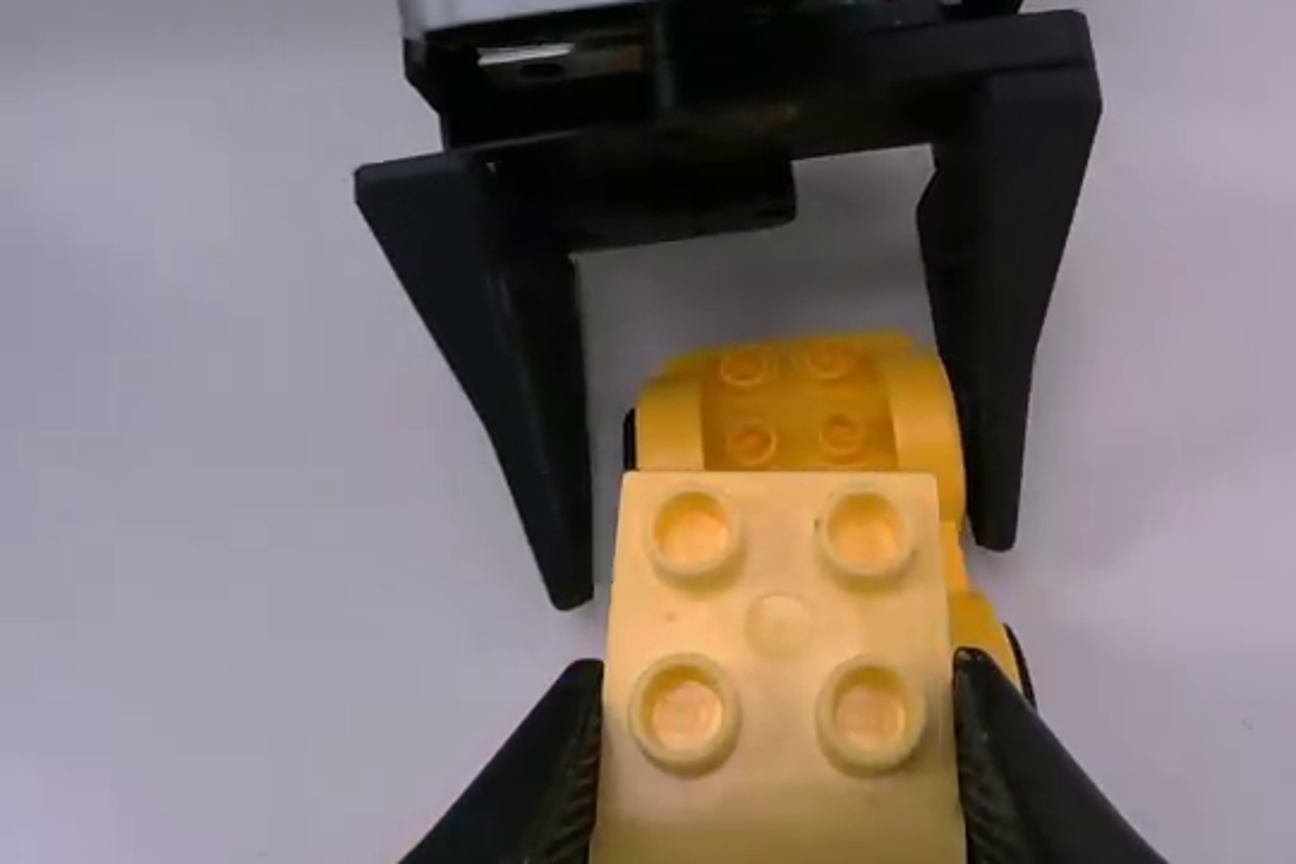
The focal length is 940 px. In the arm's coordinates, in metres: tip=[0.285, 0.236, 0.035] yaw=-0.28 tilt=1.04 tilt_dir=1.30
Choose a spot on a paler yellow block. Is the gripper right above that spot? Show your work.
Paler yellow block: at (779, 779)
Where the gripper would land: (776, 709)
Offset right in the picture ≈ 0.001 m
Offset up in the picture ≈ -0.009 m
Picture right, in the arm's axes = (cos(yaw), sin(yaw)) = (cos(-0.28), sin(-0.28)) = (0.961, -0.276)
Picture up, in the arm's axes = (-sin(yaw), cos(yaw)) = (0.276, 0.961)
Move = offset right * picture right + offset up * picture up = 0.001 * (0.961, -0.276) + (-0.009) * (0.276, 0.961) = (-0.002, -0.009) m
Target = tip + move = (0.285, 0.236) + (-0.002, -0.009) = (0.283, 0.227) m
Distance to move = sqrt((-0.002)^2 + (-0.009)^2) = 0.009 m
Lined up (within 0.02 m)? 0.009 < 0.02, so yes
